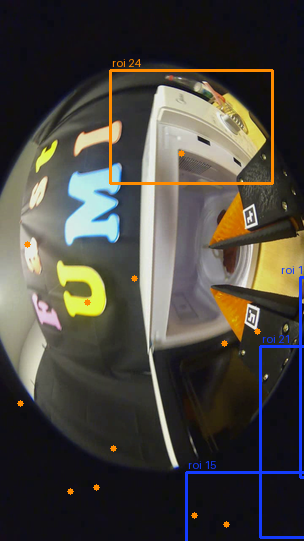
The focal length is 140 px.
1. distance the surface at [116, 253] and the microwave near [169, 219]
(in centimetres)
44.8 cm.
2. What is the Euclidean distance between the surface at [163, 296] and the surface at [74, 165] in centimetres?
71.6 cm.
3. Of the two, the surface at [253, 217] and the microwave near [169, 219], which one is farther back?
The microwave near [169, 219].
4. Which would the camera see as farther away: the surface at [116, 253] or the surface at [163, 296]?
The surface at [116, 253].
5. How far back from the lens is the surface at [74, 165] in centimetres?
39.2 cm.
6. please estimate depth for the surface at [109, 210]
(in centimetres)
47.1 cm.
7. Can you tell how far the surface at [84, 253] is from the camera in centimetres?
50.7 cm.
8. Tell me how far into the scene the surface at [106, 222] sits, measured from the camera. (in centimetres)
48.2 cm.
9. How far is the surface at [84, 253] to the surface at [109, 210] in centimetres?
21.9 cm.
